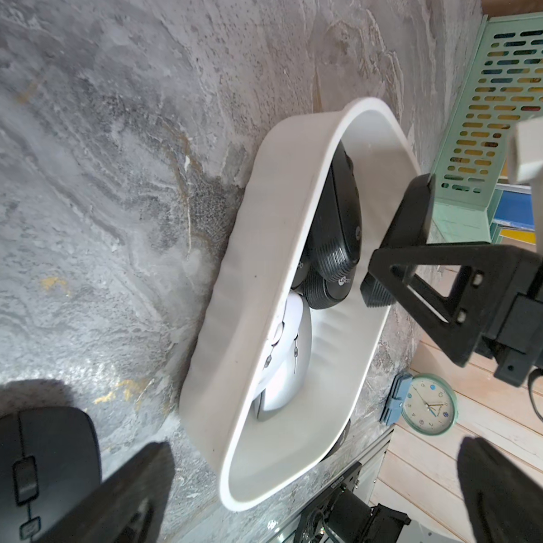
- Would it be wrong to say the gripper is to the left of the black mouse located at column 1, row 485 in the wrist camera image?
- Yes.
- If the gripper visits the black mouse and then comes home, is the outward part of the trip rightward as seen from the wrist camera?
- No.
